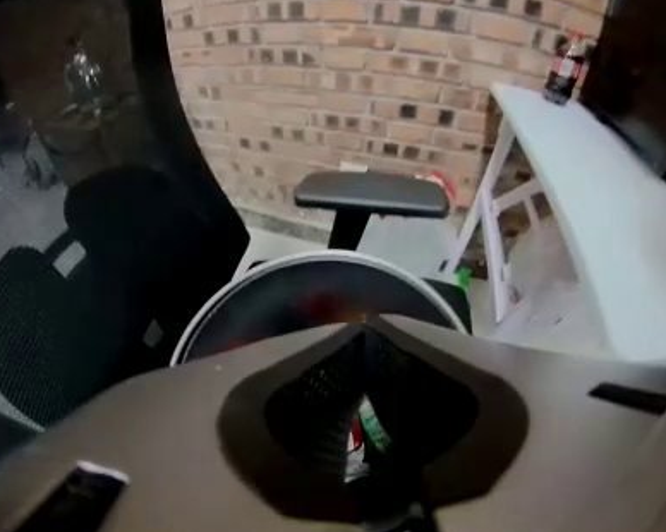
the spot at (536, 66) depth: 34.9cm
the spot at (198, 108) depth: 74.1cm
the spot at (261, 67) depth: 56.3cm
the spot at (570, 194) depth: 19.7cm
the spot at (242, 151) depth: 83.6cm
the spot at (150, 131) depth: 24.8cm
the spot at (579, 107) depth value: 34.1cm
